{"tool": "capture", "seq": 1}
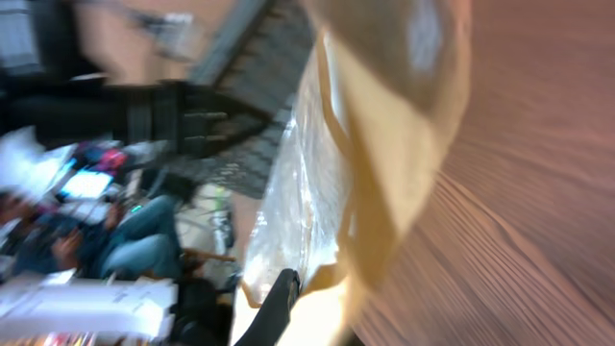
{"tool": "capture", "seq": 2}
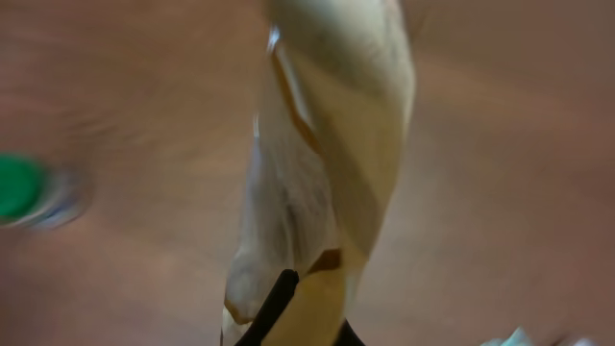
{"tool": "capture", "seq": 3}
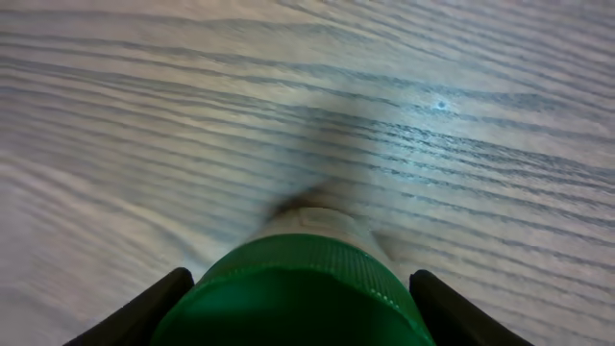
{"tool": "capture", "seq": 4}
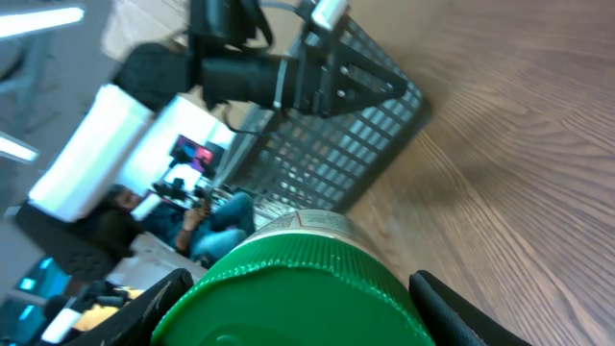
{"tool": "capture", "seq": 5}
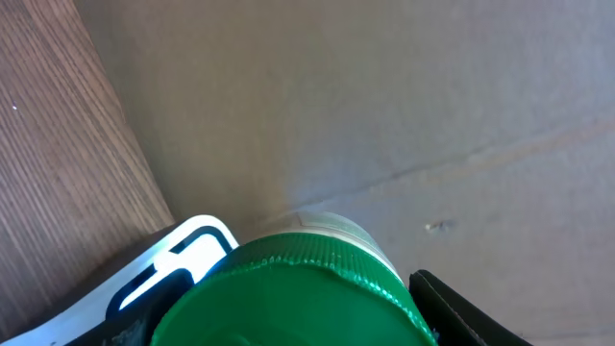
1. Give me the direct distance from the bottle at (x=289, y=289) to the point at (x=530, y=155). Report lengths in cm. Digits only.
19.4
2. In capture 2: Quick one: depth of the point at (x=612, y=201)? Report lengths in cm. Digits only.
39.1
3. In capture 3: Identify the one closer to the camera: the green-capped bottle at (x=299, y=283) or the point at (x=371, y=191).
green-capped bottle at (x=299, y=283)
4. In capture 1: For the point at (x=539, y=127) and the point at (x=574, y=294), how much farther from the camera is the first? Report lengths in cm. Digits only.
8.5
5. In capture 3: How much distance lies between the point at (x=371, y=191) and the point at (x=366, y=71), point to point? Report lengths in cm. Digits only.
5.7
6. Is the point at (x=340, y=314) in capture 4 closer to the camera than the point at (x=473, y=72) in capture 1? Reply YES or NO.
YES
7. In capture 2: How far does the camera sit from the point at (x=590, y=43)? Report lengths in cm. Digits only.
44.3
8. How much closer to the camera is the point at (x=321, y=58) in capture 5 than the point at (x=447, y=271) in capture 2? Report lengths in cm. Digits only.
13.5
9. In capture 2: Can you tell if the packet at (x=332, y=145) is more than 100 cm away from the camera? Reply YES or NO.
NO
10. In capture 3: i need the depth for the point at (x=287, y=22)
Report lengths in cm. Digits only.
15.1
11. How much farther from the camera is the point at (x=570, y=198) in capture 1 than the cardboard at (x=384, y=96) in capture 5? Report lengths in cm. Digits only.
7.2
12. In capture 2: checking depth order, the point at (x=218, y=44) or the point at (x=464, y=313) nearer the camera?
point at (x=464, y=313)
